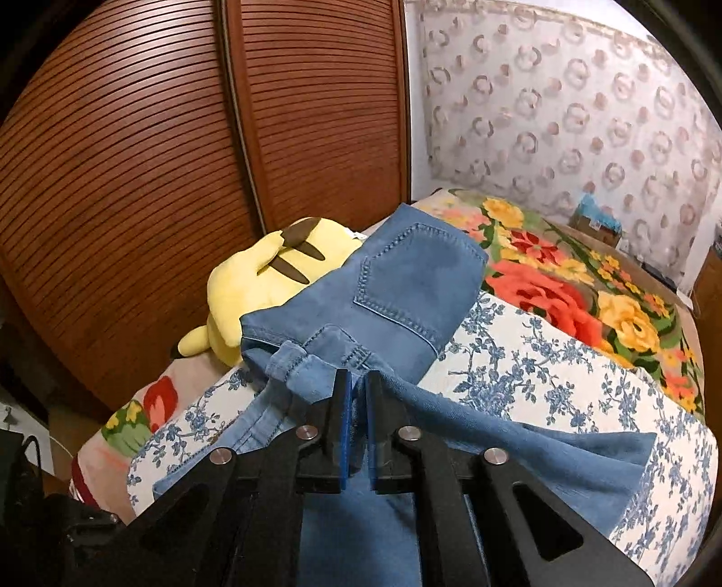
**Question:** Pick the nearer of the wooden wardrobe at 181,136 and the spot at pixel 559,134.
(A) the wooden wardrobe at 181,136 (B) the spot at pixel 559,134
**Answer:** A

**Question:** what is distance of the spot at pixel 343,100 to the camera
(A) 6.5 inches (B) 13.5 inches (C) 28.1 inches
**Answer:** C

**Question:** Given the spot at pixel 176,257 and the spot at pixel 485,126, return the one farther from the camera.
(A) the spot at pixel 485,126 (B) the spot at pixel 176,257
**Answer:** A

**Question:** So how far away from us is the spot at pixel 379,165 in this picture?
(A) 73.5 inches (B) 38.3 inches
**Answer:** B

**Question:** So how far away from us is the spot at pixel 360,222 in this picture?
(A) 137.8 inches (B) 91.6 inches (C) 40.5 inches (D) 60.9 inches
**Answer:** C

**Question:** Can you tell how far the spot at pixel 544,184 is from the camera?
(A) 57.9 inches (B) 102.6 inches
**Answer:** A

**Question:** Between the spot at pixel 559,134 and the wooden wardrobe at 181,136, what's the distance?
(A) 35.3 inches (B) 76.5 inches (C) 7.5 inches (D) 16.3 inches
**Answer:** B

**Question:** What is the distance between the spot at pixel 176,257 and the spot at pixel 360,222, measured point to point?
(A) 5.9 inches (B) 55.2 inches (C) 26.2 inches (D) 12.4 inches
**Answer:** C

